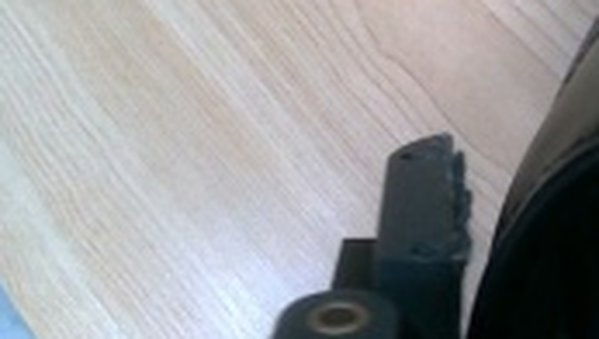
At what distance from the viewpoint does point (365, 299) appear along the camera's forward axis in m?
0.077

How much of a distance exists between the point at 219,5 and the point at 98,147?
4.8 cm

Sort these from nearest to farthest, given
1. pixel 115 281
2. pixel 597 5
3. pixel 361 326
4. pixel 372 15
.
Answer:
pixel 361 326, pixel 597 5, pixel 372 15, pixel 115 281

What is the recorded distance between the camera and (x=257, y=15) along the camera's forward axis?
0.181 m

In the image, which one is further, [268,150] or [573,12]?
[268,150]

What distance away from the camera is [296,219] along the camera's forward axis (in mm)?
172

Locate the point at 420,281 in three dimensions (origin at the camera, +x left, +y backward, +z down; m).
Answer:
(-0.014, -0.083, 0.013)

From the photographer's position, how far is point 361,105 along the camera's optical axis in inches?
6.53

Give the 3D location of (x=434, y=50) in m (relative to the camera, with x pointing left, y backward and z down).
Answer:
(-0.029, -0.159, -0.026)

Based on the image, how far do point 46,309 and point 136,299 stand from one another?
0.028 m

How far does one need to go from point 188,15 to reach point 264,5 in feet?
0.069

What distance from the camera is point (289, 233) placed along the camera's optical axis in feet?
0.566

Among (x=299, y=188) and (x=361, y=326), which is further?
(x=299, y=188)

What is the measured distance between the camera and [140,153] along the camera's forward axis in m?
0.195

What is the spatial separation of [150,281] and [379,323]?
125 millimetres

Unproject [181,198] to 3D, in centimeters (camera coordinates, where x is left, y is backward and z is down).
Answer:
(2.7, -18.8, 0.7)

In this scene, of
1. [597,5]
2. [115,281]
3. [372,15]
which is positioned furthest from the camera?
[115,281]

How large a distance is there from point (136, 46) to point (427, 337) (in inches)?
5.33

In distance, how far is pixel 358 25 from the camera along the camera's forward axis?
0.550ft

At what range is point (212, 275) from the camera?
0.182 metres

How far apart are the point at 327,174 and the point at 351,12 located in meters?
0.037

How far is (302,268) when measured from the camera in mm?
170

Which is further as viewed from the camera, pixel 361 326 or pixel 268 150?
pixel 268 150
